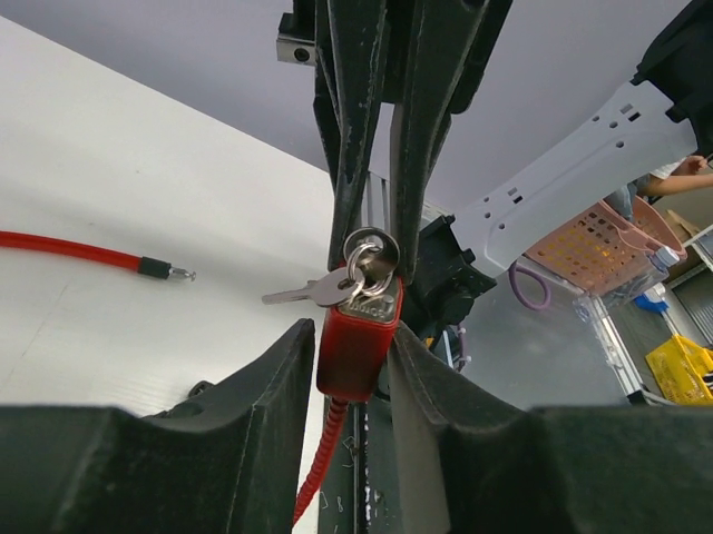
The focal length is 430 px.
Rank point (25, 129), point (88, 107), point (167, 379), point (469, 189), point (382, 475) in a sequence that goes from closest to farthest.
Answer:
point (167, 379), point (382, 475), point (25, 129), point (88, 107), point (469, 189)

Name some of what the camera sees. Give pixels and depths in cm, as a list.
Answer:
- glossy red block-shaped padlock (354, 350): 12.4 cm
- silver metal keys (358, 275): 12.3 cm

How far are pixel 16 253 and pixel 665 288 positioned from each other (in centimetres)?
435.9

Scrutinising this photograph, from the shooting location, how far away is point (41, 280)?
0.343 meters

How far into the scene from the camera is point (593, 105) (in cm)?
65.4

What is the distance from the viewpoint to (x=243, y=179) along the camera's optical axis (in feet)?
1.817

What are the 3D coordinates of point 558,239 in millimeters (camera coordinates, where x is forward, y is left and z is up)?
(789, -365, 61)

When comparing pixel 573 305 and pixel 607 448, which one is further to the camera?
pixel 573 305

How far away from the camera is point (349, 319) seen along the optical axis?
11.9cm

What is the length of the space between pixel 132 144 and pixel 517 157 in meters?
0.571

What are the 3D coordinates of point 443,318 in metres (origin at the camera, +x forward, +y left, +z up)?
(0.441, -0.086, -0.047)

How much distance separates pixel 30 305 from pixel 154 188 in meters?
0.183

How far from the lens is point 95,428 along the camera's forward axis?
0.108 ft

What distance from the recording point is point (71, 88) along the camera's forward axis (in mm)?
494

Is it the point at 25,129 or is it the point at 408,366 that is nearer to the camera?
the point at 408,366

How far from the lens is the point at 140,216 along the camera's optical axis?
0.434 m

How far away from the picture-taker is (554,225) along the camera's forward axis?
0.384 metres

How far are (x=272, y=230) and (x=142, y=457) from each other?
497 millimetres
